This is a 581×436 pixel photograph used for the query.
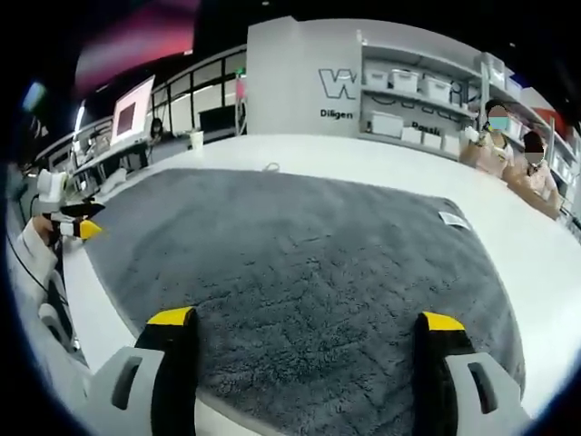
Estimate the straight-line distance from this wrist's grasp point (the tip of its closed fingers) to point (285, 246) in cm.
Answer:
6.3

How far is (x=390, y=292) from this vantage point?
0.407 ft

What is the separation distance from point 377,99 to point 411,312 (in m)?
2.758

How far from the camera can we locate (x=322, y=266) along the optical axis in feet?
0.492

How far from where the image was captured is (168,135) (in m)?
2.269

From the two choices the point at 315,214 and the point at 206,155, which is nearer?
the point at 315,214

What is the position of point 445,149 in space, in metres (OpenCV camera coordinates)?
(1.767, -0.940, 1.717)

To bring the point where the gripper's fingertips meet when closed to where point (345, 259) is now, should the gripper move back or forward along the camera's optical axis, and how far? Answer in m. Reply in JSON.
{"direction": "forward", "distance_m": 0.029}

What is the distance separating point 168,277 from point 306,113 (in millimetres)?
2851

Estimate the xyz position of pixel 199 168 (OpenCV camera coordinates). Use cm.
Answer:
(-26.5, -15.2, 43.8)

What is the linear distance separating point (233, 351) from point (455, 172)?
785 millimetres

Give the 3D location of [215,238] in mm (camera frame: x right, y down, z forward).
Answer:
(-86, 12, 181)

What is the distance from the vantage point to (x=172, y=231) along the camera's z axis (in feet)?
0.625

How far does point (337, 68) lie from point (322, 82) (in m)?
0.303

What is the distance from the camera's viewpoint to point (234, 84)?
2.835 meters

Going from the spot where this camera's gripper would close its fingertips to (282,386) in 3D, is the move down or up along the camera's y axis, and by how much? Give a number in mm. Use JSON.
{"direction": "down", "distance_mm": 27}

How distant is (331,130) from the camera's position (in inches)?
97.00

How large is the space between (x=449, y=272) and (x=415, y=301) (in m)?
0.057

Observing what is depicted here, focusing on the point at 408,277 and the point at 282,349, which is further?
the point at 408,277

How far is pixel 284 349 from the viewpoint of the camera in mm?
93

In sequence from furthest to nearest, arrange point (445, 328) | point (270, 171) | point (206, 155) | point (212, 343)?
1. point (206, 155)
2. point (270, 171)
3. point (212, 343)
4. point (445, 328)

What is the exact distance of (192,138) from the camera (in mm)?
753

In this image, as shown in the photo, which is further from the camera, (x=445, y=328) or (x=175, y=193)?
(x=175, y=193)

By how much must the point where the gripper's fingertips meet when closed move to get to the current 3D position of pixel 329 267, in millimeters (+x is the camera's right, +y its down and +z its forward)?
(12, -23, 22)

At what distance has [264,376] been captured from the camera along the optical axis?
78 mm

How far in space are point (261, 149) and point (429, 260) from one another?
1.952ft

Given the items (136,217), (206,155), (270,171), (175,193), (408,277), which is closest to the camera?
(408,277)
